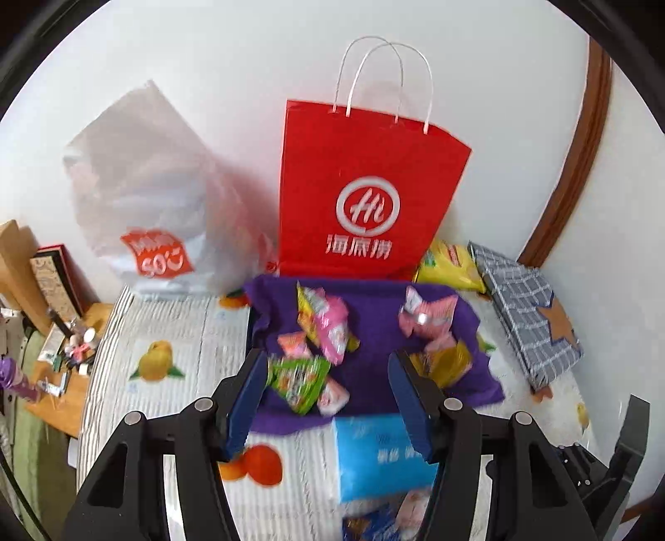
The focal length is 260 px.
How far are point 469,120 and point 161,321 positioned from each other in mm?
617

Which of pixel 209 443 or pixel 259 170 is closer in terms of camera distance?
pixel 209 443

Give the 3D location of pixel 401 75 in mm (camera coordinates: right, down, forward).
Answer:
(114, -331, 281)

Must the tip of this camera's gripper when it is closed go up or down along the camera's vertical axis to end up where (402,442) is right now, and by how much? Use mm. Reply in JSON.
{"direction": "down", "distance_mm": 113}

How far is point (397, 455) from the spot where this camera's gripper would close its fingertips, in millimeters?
154

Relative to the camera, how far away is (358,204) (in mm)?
309

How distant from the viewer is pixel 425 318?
338 mm

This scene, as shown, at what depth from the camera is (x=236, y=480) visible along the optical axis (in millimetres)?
204

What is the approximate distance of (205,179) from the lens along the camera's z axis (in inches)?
9.47

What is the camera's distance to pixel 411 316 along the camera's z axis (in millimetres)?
352

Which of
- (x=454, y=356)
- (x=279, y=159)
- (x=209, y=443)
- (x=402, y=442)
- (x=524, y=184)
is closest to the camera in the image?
(x=209, y=443)

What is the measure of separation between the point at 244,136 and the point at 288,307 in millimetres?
275

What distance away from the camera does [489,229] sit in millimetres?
519

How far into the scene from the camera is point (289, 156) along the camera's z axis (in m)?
0.25

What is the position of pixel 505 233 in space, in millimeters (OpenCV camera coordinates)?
(460, -144, 535)

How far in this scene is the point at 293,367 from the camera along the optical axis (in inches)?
10.09

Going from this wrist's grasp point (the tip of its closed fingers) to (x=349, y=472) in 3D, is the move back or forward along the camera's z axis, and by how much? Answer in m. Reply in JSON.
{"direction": "forward", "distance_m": 0.055}

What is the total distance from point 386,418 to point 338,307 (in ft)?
0.46

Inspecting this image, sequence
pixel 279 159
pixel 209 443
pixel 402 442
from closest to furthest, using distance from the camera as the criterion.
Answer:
pixel 209 443 → pixel 402 442 → pixel 279 159

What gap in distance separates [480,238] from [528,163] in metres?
0.23

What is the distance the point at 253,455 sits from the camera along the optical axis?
22.8 cm

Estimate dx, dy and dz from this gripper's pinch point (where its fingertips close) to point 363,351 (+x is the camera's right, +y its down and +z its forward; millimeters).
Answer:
(48, 51, 211)

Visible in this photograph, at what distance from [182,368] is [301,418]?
170mm

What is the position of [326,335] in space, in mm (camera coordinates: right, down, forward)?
(-1, 53, 287)

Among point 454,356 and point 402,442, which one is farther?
point 454,356

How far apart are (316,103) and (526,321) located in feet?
1.78

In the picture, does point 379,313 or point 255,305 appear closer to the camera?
point 255,305
